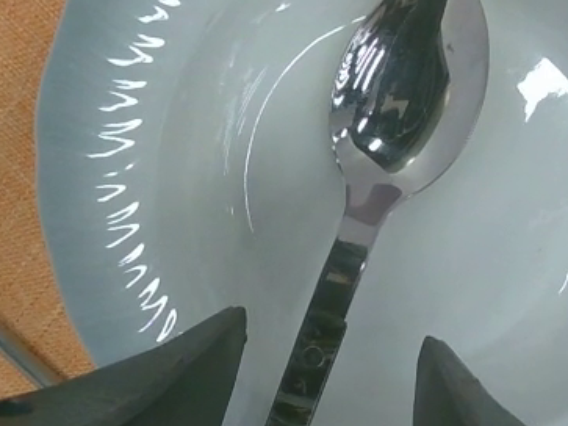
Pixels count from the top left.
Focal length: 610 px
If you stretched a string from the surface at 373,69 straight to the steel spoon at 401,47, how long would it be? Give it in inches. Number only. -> 0.4
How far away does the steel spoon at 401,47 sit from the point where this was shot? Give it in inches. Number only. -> 6.0
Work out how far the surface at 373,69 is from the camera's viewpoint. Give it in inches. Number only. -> 6.1
